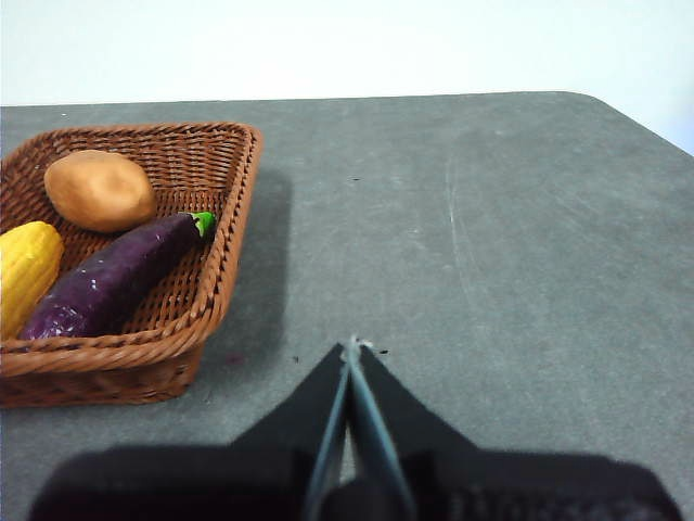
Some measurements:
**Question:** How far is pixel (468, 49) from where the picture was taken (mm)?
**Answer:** around 695 millimetres

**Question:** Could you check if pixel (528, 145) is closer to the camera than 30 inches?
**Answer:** yep

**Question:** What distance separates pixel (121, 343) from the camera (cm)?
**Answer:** around 20.7 centimetres

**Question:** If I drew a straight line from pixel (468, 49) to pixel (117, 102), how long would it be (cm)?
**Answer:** around 49.9 centimetres

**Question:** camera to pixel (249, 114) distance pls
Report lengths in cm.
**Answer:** around 65.0 centimetres

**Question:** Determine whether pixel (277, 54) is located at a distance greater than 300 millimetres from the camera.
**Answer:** yep

